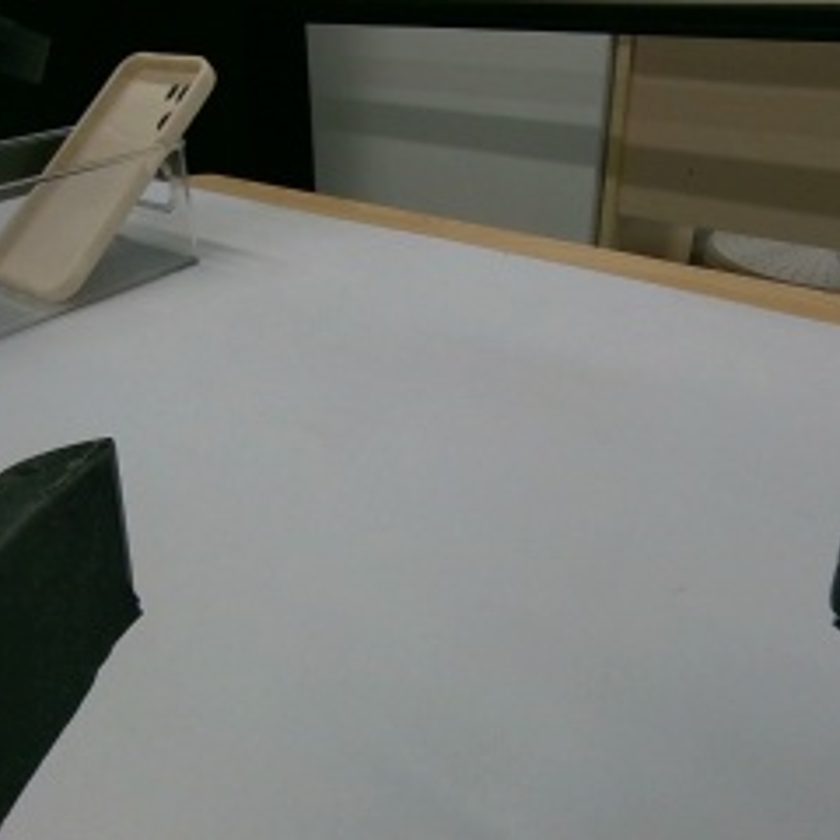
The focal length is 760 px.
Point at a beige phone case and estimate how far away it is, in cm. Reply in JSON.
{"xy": [64, 222], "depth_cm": 42.1}
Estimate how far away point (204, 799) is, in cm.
17.4
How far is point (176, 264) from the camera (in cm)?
46.6
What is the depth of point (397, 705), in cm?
19.5
